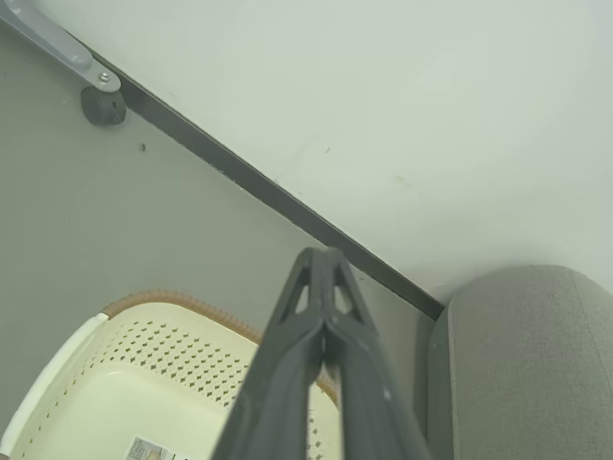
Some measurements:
Q: Do you think pixel (x=566, y=20) or pixel (x=198, y=271) is closer to the camera? Reply in plain English.
A: Looking at pixel (x=566, y=20) and pixel (x=198, y=271), what sits nearer the lens is pixel (x=566, y=20).
Q: In three-dimensional space, how far apart are pixel (x=545, y=241) and pixel (x=198, y=271)? Round it. Reply in plain English.
A: The segment joining pixel (x=545, y=241) and pixel (x=198, y=271) has a length of 58 cm.
Q: Determine whether pixel (x=227, y=144) is positioned at a distance of less than 40 cm from the camera.
A: No
